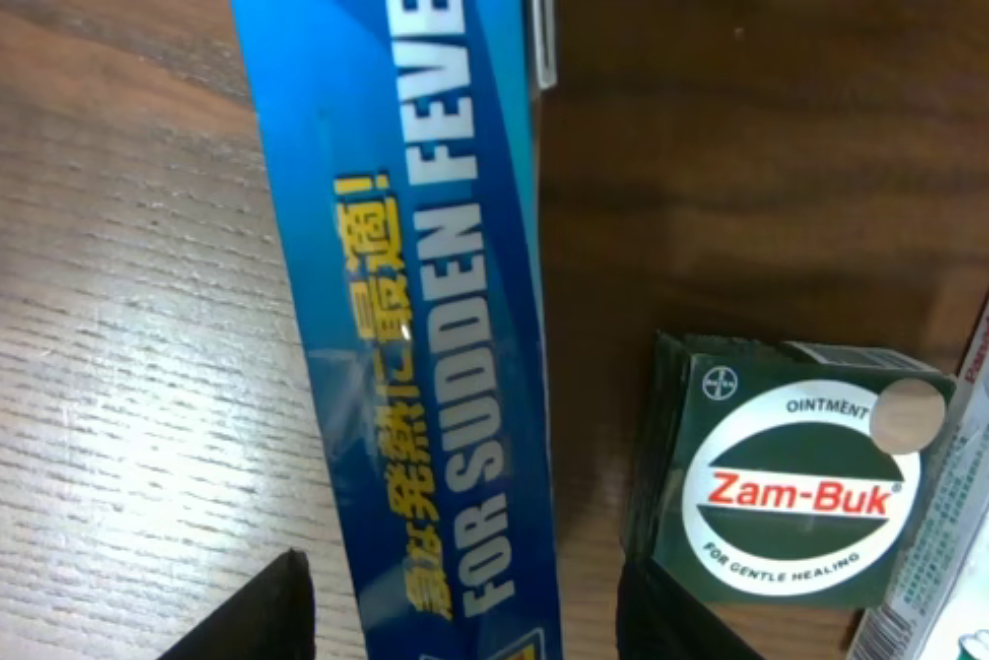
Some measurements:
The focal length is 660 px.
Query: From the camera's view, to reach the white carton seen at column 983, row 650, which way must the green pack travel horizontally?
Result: right
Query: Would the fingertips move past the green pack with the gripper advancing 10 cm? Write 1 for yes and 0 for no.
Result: 1
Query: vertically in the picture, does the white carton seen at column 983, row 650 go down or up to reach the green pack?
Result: up
